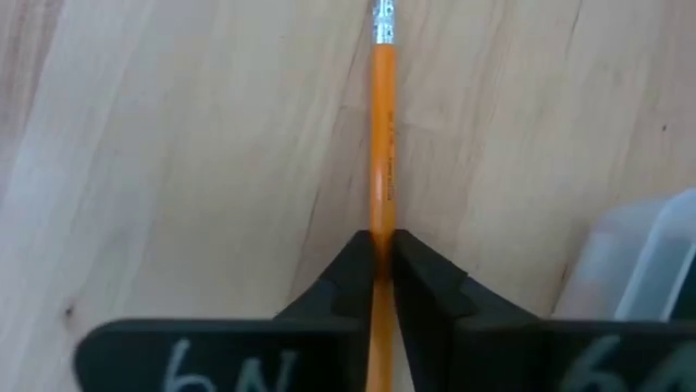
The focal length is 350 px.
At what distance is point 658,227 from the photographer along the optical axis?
0.273ft

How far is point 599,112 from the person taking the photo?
11.1 cm

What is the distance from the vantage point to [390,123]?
4.15 inches

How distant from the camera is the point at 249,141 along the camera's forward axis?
0.353 ft

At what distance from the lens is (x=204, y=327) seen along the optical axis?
0.113ft

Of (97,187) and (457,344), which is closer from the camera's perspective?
(457,344)

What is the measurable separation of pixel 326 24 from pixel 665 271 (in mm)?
109

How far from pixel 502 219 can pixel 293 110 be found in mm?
73

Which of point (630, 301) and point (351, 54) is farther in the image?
point (351, 54)

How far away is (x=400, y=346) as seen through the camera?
10.3 centimetres

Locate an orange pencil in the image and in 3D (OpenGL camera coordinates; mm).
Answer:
(382, 152), at (11, 13, -105)

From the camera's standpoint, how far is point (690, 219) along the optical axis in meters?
0.080

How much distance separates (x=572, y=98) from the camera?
0.111m

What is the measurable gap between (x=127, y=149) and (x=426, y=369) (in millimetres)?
104

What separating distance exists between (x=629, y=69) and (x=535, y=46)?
1.23 inches

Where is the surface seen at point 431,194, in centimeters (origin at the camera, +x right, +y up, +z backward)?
(2.6, 0.1, -10.8)

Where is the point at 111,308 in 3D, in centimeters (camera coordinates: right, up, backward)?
(-7.1, -3.3, -10.5)
